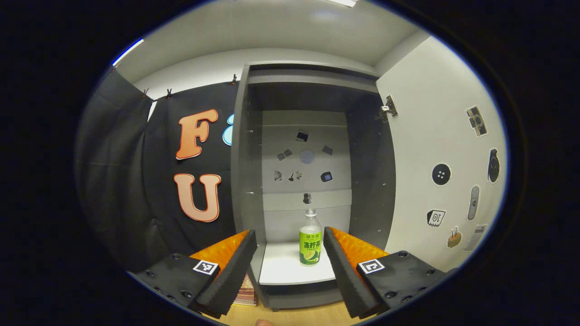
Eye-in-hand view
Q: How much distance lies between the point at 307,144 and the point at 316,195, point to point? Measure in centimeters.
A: 24 centimeters
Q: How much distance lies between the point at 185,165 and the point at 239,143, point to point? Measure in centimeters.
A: 68 centimeters
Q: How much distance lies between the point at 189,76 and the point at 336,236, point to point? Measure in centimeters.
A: 176 centimeters
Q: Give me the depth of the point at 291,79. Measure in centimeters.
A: 31 centimeters
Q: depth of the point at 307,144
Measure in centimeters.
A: 59 centimeters
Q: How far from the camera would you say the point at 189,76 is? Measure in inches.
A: 37 inches
